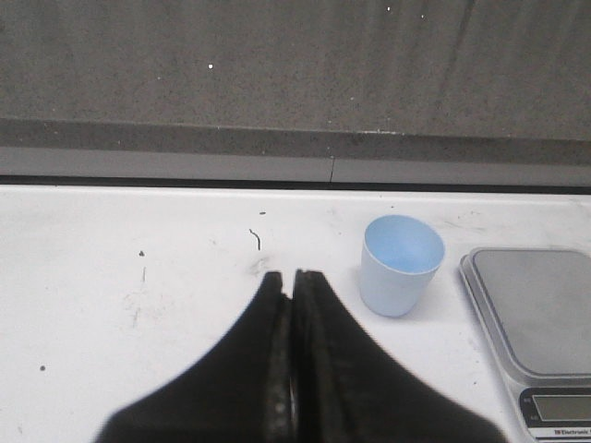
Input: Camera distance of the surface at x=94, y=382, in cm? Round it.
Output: 39 cm or so.
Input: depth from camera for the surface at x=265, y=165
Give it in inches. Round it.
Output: It's about 23 in away.
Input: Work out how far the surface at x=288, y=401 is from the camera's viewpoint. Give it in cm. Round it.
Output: About 7 cm.
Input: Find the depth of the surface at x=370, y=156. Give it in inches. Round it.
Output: It's about 22 in away.
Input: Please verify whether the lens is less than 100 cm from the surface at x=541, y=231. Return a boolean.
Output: True
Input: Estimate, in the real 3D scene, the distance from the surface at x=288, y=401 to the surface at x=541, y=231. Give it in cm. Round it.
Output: I get 58 cm.
